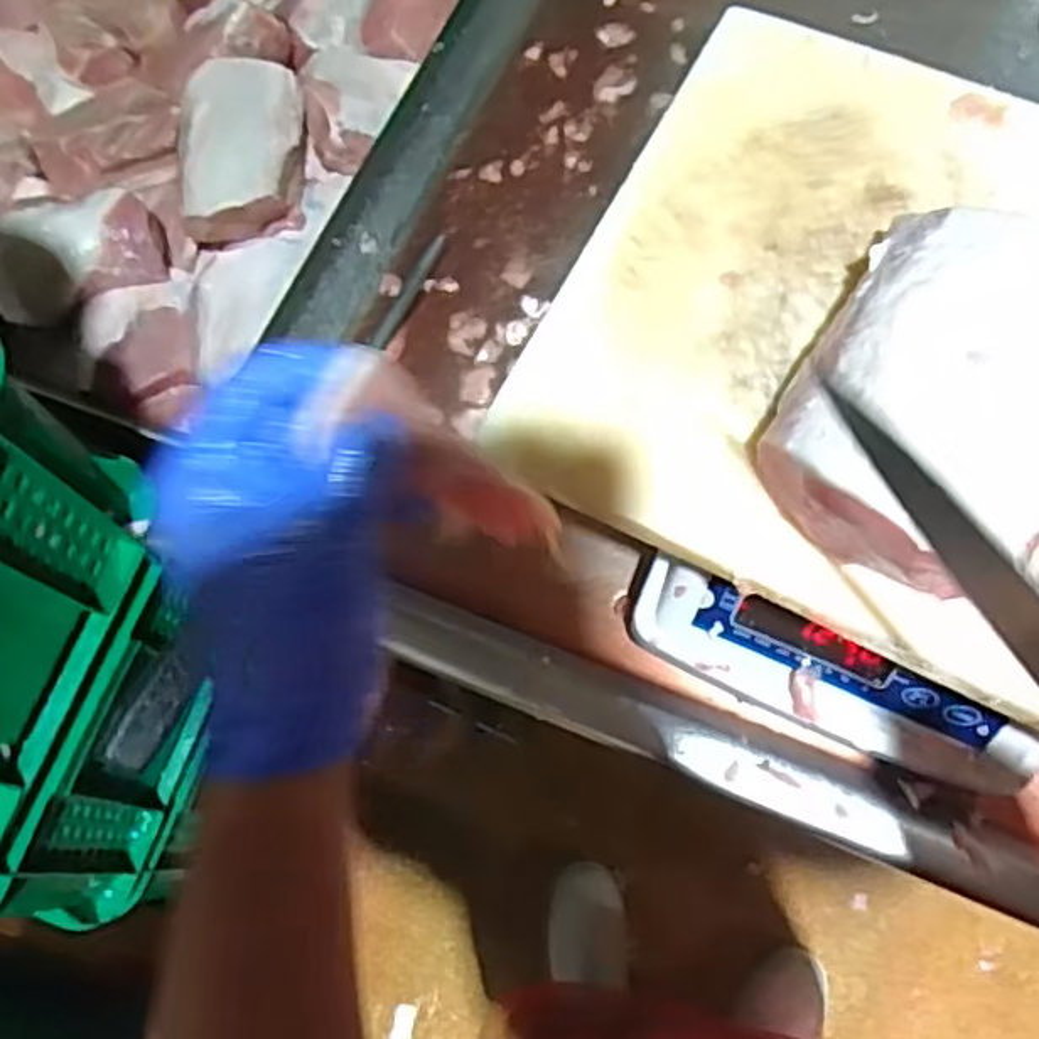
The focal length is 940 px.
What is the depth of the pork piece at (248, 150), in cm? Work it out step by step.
Edge pixels: (241, 57), (241, 241)
True size: about 16.8 cm
Apparent size = 241 - 57 = 184 px
Depth = focal length * true size / apparent size = 940 * 16.8 / 184 = 85.8 cm
